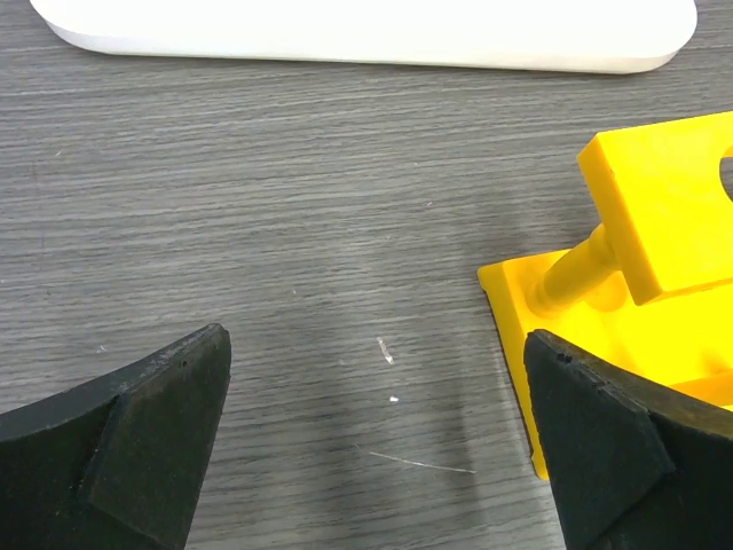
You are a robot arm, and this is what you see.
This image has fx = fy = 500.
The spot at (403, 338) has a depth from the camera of 18.2 cm.
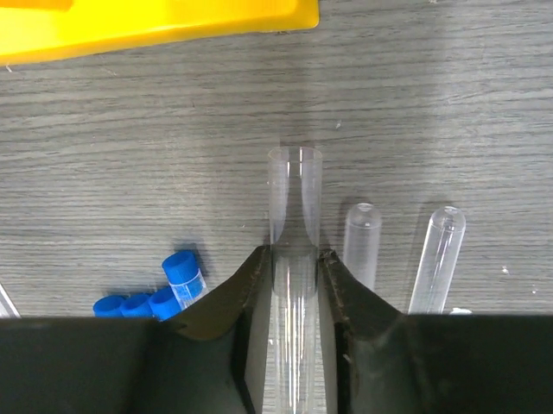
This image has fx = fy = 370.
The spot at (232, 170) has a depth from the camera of 13.9 cm.
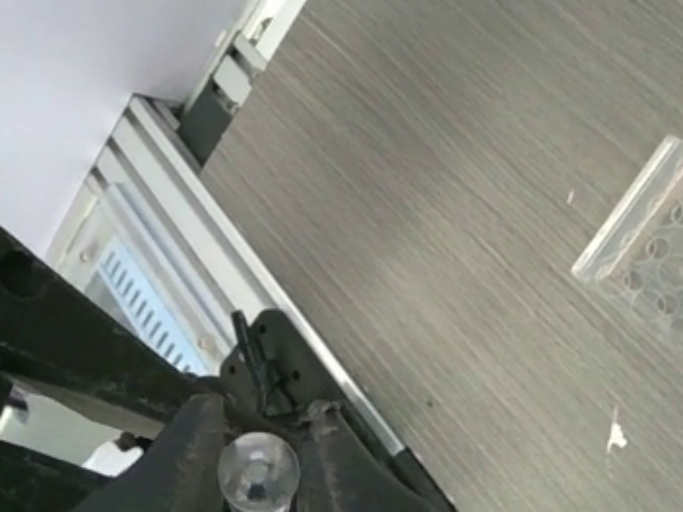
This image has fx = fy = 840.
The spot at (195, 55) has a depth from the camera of 65.4 cm.
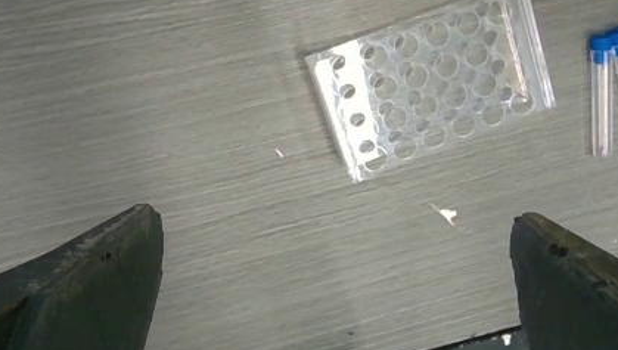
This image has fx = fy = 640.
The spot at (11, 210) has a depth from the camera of 39.5 cm.
